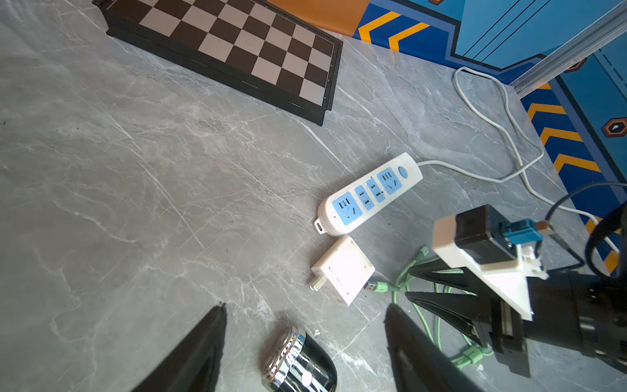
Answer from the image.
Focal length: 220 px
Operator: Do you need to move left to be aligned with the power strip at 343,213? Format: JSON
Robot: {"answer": false}
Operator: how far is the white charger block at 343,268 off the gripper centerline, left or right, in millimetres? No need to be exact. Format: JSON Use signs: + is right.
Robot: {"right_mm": 42}
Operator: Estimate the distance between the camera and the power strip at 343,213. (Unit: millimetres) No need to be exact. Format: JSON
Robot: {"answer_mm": 283}
